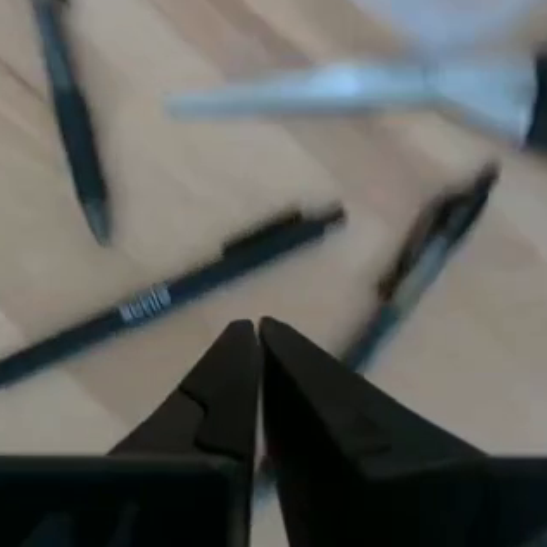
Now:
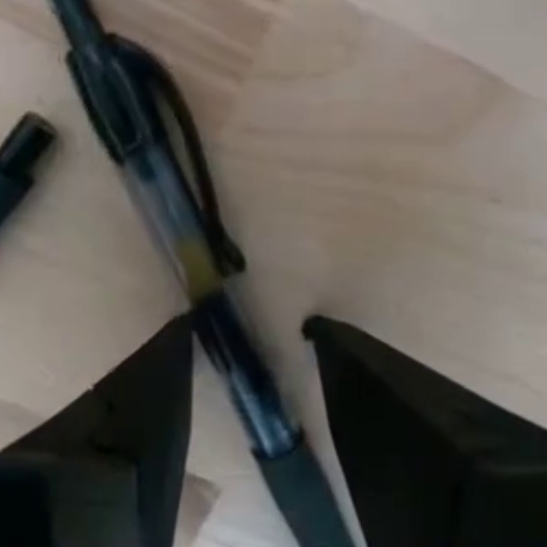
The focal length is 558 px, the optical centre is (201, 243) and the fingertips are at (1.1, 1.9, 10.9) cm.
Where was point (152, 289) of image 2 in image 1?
[346, 305]
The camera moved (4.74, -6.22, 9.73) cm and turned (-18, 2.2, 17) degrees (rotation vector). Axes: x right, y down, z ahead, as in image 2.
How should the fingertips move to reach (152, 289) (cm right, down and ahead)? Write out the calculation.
In image 1: (346, 305)
Lens distortion: small
Without the rotation = (346, 305) rotated by (18, -2.2, -17) degrees = (313, 87)
Shift in y = 87 - 289 = -202 px
Pixels from centre = 87 - 243 = -156 px
Depth = (focal length × move down - pixels from centre × move ahead) / shift = (558 × (-6.22) - (-156) × 9.73) / (-202) = (-3470.76 - (-1517.88)) / (-202) = -1952.88 / (-202) = 9.7 cm
Right of the camera = (x - centre x) × depth / focal length = (152 - 201) × 9.7 / 558 = -0.9 cm
Down from the camera = (y - centre y) × depth / focal length = (289 - 243) × 9.7 / 558 = 0.8 cm
From the fingertips = (right, down, depth) - fingertips = (-0.9, 0.8, 9.7) - (1.1, 1.9, 10.9) = (-2.0, -1.1, -1.2) cm
Between the fingers? maybe
